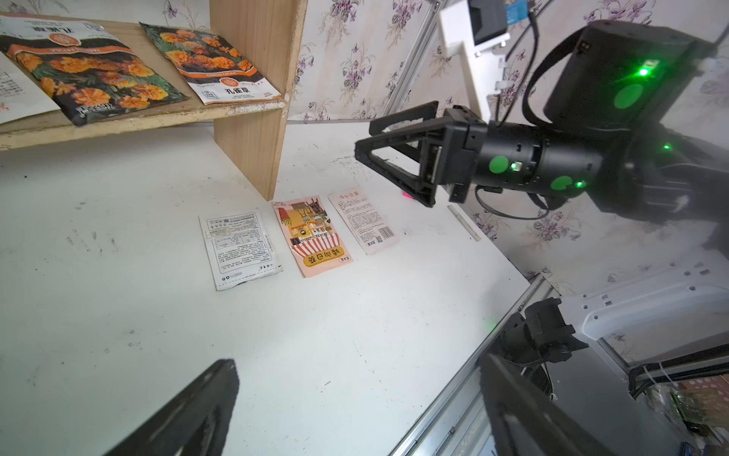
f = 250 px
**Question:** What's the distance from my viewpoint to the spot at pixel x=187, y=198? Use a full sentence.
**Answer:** Along the camera's viewing axis, the spot at pixel x=187, y=198 is 473 millimeters out.

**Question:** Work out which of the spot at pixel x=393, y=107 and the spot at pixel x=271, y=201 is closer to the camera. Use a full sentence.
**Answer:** Between the spot at pixel x=393, y=107 and the spot at pixel x=271, y=201, the one that comes first in depth is the spot at pixel x=271, y=201.

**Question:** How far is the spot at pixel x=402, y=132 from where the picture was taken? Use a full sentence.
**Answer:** Measured from the camera, the spot at pixel x=402, y=132 is 200 millimeters away.

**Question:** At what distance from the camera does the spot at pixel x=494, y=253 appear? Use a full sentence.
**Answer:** In camera coordinates, the spot at pixel x=494, y=253 has a depth of 736 millimeters.

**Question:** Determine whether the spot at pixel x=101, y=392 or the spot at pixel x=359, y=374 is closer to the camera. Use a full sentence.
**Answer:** Between the spot at pixel x=101, y=392 and the spot at pixel x=359, y=374, the one closer to the camera is the spot at pixel x=101, y=392.

